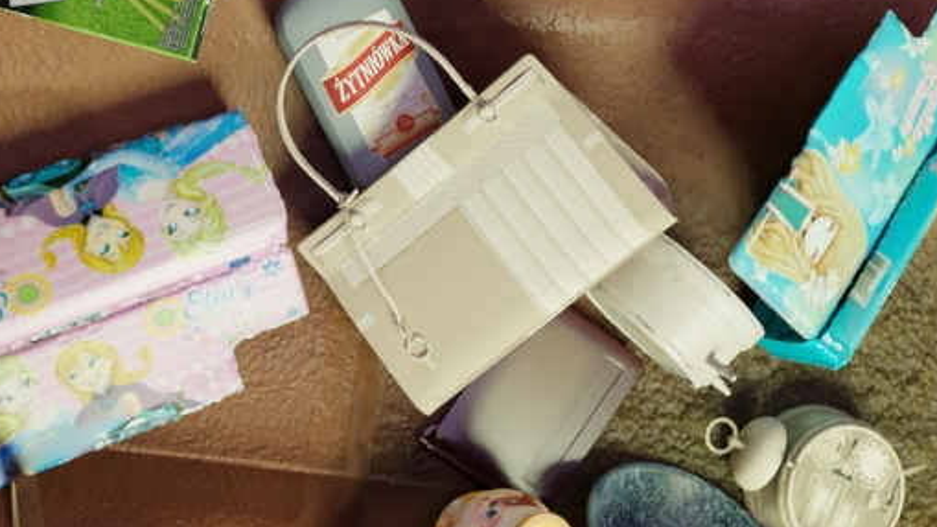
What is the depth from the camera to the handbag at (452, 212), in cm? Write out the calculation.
Opposite edges: (291, 63), (515, 348)
Real size parallel to the image plane ≈ 19.6 cm
Size in the image = sqrt((515 - 291)^2 + (348 - 63)^2) = 362 px
Focal length ≈ 1690 px
Depth = focal length * real size / size in the image = 1690 * 19.6 / 362 = 91.5 cm
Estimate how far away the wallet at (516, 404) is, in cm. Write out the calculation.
Opposite edges: (469, 475), (613, 337)
Real size parallel to the image plane ≈ 11.7 cm
Size in the image = sqrt((613 - 469)^2 + (475 - 337)^2) = 199 px
Depth = focal length * real size / size in the image = 1690 * 11.7 / 199 = 99.4 cm
